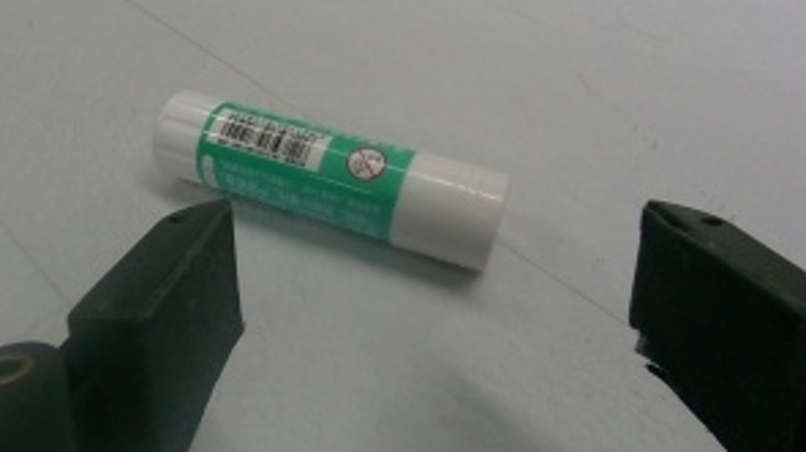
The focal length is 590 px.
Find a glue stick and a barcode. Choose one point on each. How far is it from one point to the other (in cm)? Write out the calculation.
Glue stick: pixel (398, 194), depth ≈ 15.0 cm
Barcode: pixel (281, 142), depth ≈ 15.7 cm
Difference in the image plane ≈ 3.4 cm
Depth difference = 15.7 - 15.0 = 0.7 cm
Distance = sqrt(difference in the image plane^2 + depth difference^2) = sqrt(3.4^2 + 0.7^2) = 3.5 cm
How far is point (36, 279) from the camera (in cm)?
15.4
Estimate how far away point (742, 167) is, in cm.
19.6
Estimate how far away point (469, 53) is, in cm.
23.1
